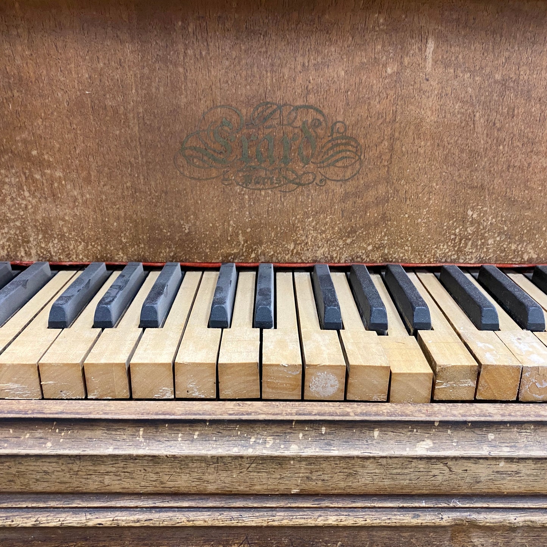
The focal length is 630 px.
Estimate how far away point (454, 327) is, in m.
0.396
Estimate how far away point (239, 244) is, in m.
0.482
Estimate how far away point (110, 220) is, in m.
0.472
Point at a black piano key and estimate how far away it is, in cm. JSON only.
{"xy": [407, 299], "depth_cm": 41.3}
